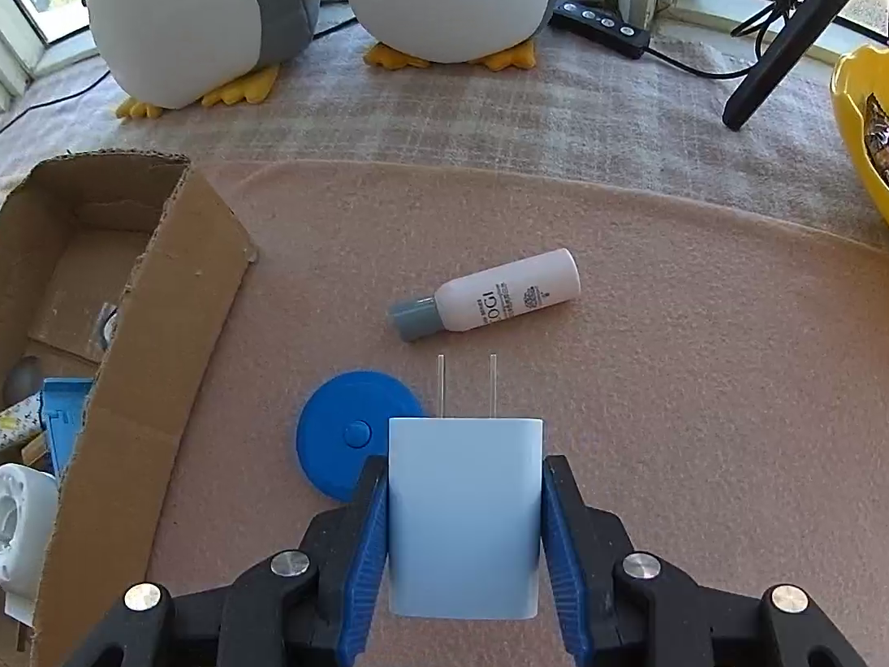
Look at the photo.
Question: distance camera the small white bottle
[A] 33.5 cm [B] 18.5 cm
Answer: [B] 18.5 cm

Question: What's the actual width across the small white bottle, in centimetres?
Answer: 2.0 cm

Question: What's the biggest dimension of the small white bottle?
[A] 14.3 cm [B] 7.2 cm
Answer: [B] 7.2 cm

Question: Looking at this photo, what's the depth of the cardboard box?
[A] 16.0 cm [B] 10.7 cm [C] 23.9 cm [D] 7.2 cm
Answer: [C] 23.9 cm

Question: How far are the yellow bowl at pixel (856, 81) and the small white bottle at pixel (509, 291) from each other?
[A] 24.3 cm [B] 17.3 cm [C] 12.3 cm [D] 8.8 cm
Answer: [A] 24.3 cm

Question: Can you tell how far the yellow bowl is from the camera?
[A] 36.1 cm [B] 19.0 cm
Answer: [B] 19.0 cm

